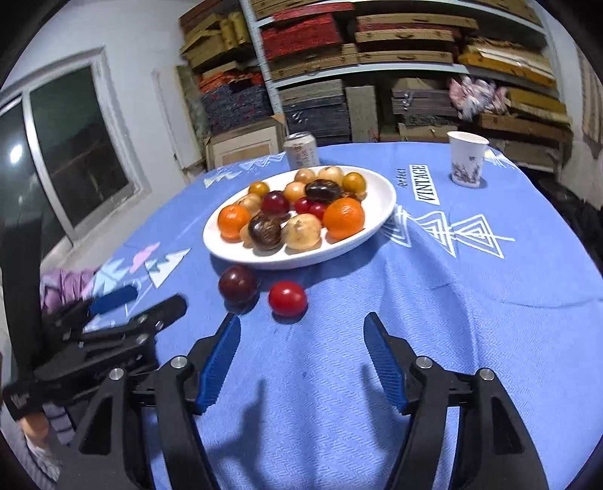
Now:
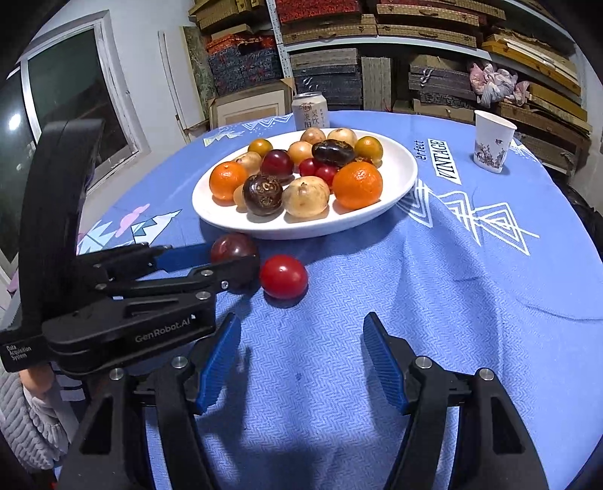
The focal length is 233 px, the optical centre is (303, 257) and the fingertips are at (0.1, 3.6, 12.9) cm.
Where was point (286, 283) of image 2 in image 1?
[290, 303]
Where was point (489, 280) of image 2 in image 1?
[459, 284]
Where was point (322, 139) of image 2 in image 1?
[312, 179]
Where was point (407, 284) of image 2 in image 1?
[390, 295]
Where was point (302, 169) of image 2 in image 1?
[297, 207]
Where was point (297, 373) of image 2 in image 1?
[302, 372]
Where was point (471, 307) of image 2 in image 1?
[446, 308]
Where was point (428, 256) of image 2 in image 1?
[407, 271]
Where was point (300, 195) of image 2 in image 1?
[296, 231]
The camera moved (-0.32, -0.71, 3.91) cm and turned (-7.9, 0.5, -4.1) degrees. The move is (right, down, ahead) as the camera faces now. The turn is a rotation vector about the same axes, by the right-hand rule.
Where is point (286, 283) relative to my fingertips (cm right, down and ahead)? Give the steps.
In image 1: (290, 303)
Lens distortion: small
With the camera's turn undone = (290, 303) rotated by (7.9, -0.5, 4.1) degrees = (286, 269)
Shift in y = 269 − 283 = -14 px
Pixels from centre = 269 − 257 = 12 px
Depth = (focal length × move down − pixels from centre × move ahead) ÷ shift = (233 × (-0.71) − 12 × 3.91) ÷ (-14) = (-165.43 − 46.92) ÷ (-14) = -212.35 ÷ (-14) = 15.2 cm
Right of the camera = (x − centre x) × depth ÷ focal length = (286 − 303) × 15.2 ÷ 233 = -1.1 cm
Down from the camera = (y − centre y) × depth ÷ focal length = (283 − 257) × 15.2 ÷ 233 = 1.7 cm
From the fingertips = (right, down, depth) − fingertips = (-1.1, 1.7, 15.2) − (0.1, 3.6, 12.9) = (-1.2, -1.9, 2.3) cm
Between the fingers? no
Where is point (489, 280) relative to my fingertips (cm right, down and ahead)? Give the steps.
In image 1: (459, 284)
Lens distortion: too large to triangulate
Depth ≈ 12.5 cm
Right of the camera ≈ 13.2 cm
Down from the camera ≈ 1.6 cm
From the fingertips = (right, down, depth) − fingertips = (13.2, 1.6, 12.5) − (0.1, 3.6, 12.9) = (13.1, -2.0, -0.4) cm
Between the fingers? no
